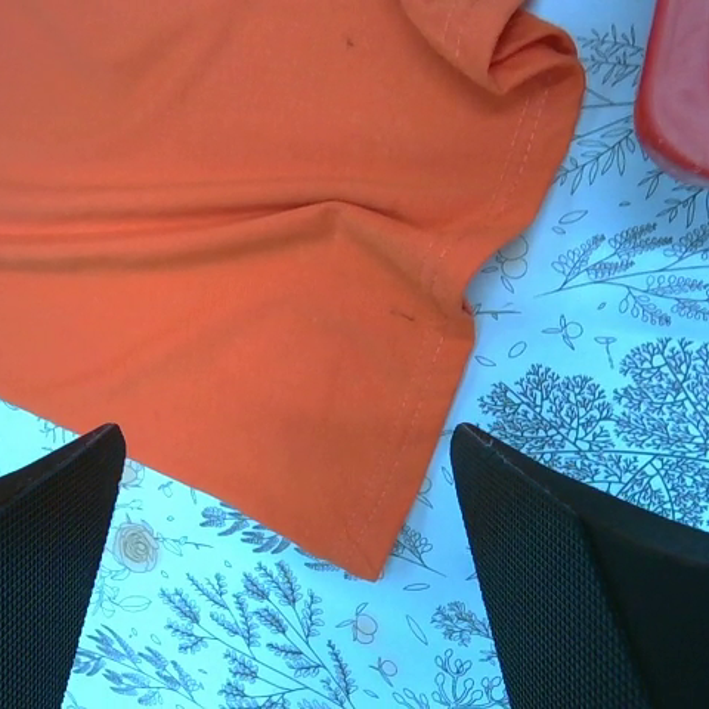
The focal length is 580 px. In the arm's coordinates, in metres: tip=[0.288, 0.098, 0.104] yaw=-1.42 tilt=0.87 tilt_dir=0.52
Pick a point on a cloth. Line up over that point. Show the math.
Cloth: at (200, 225)
Going straight down, the gripper lands at: (378, 391)
Offset right in the image ≈ -0.082 m
Offset up in the image ≈ 0.070 m
Image right, in the arm's axes = (cos(yaw), sin(yaw)) = (cos(-1.42), sin(-1.42)) = (0.150, -0.989)
Image up, in the arm's axes = (-sin(yaw), cos(yaw)) = (0.989, 0.150)
Move = offset right × image right + offset up × image up = -0.082 × (0.150, -0.989) + 0.070 × (0.989, 0.150) = (0.057, 0.092) m
Target = tip + move = (0.288, 0.098) + (0.057, 0.092) = (0.345, 0.190) m
Distance to move = √(0.057² + 0.092²) = 0.108 m
Lined up to begin with (within 0.02 m)? 0.108 ≥ 0.02, so no
